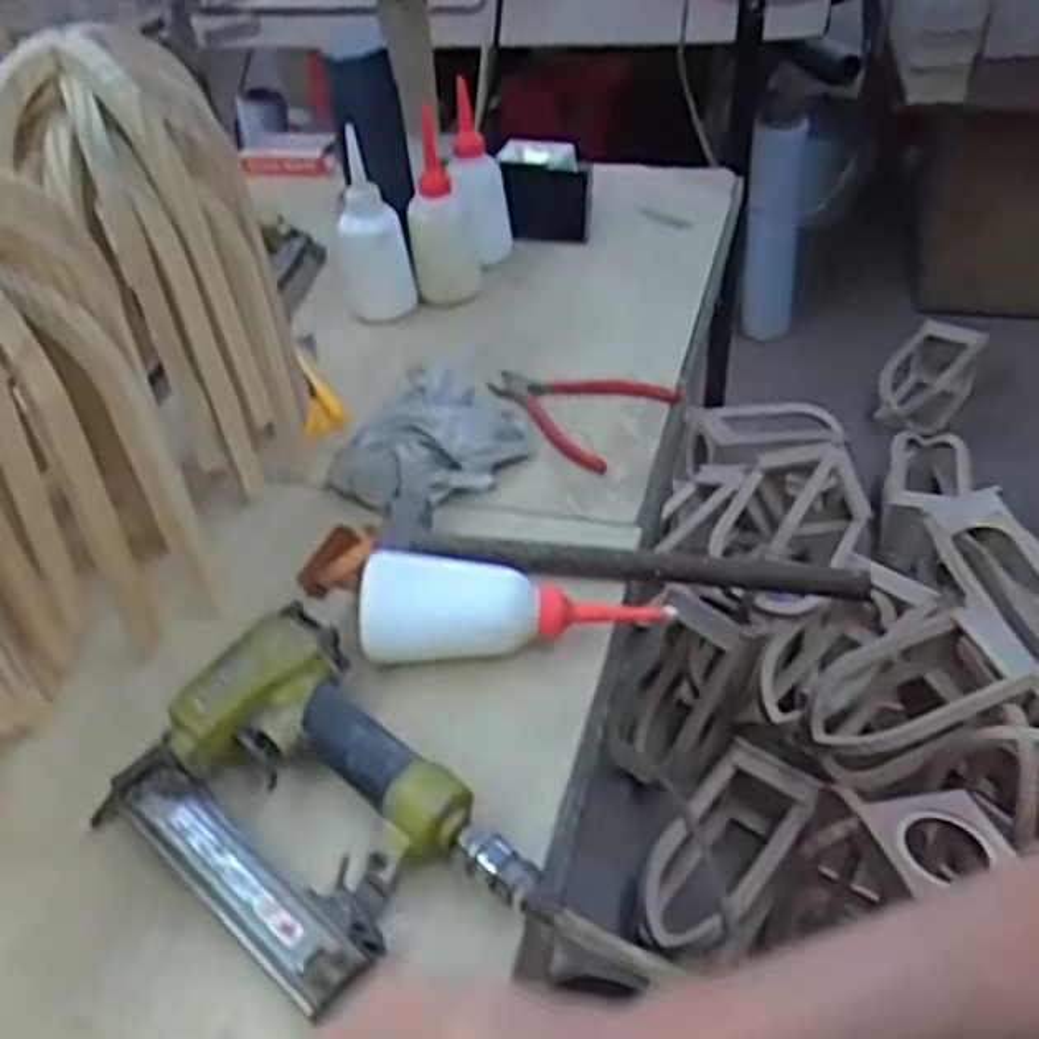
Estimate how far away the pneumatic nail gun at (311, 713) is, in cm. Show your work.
Edge pixels: (262, 616), (520, 906)
Real span across the view ≈ 19.7 cm
Span in the image = √((520 - 262)² + (906 - 616)²) = 388 px
Focal length ≈ 990 px
Distance = focal length × real span / span in the image = 990 × 19.7 / 388 = 50.3 cm
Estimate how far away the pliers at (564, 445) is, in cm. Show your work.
Edge pixels: (487, 383), (680, 398)
Real span across the view ≈ 15.4 cm
Span in the image = √((680 - 487)² + (398 - 383)²) = 194 px
Distance = focal length × real span / span in the image = 990 × 15.4 / 194 = 78.6 cm
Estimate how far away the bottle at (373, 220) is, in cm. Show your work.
Edge pixels: (346, 123), (392, 321)
Real span across the view ≈ 18.6 cm
Span in the image = √((392 - 346)² + (321 - 123)²) = 203 px
Distance = focal length × real span / span in the image = 990 × 18.6 / 203 = 90.7 cm
